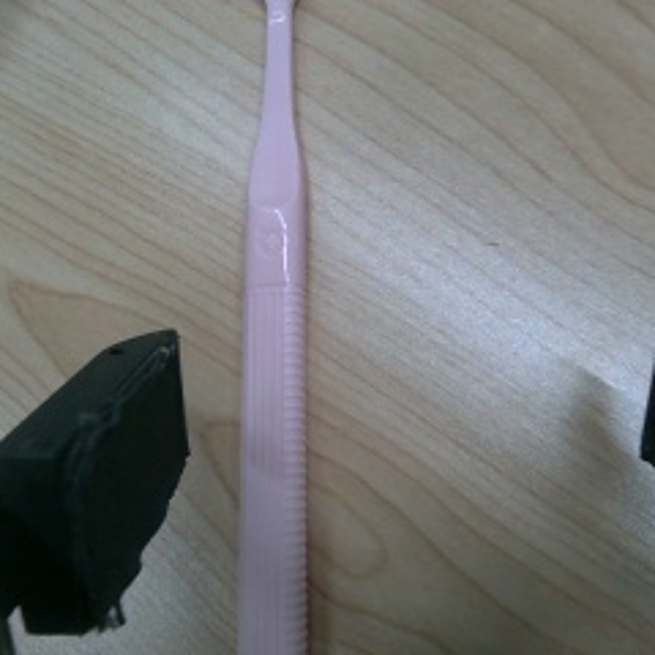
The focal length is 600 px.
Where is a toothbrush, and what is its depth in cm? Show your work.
Position in the image: (271, 530)
Endpoints: (244, 327), (304, 327)
Size in pixels = 304 − 244 = 60 px
Physical size ≈ 1.2 cm
Depth = focal length × physical size ÷ size in pixels = 600 × 1.2 ÷ 60 = 12.0 cm
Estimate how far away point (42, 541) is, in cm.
6.3
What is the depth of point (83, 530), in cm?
6.4
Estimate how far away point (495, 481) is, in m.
0.116
